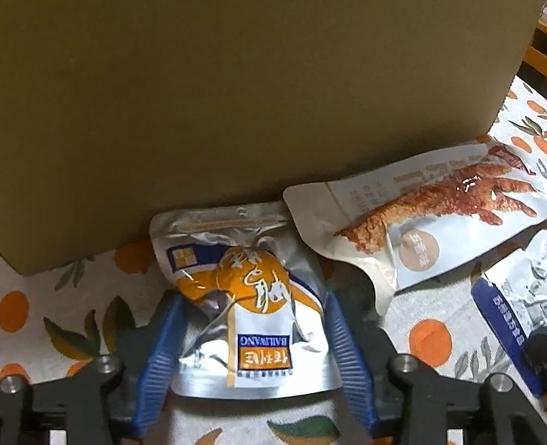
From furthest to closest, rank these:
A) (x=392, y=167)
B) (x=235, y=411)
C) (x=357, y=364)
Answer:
(x=392, y=167) > (x=235, y=411) > (x=357, y=364)

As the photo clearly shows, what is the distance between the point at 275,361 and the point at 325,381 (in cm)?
1.9

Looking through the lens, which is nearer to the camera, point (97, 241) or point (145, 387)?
point (145, 387)

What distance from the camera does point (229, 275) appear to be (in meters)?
0.12

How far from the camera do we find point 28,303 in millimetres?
120

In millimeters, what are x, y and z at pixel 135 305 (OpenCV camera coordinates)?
(-55, 34, 125)

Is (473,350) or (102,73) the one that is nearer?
(102,73)

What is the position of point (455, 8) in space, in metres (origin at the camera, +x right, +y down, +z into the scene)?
(0.077, -0.088, 0.104)

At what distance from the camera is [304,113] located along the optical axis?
0.12m

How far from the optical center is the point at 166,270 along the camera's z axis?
0.396 feet

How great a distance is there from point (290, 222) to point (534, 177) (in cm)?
15.7

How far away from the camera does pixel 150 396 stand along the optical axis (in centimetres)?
7.2

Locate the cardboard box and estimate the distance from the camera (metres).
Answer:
[201,66], 0.090 metres

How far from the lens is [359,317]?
100 millimetres

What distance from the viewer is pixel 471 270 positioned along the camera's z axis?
14.0cm

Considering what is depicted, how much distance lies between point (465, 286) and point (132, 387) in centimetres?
13.9

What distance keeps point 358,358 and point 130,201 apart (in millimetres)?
98

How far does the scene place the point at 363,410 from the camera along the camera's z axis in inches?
2.87
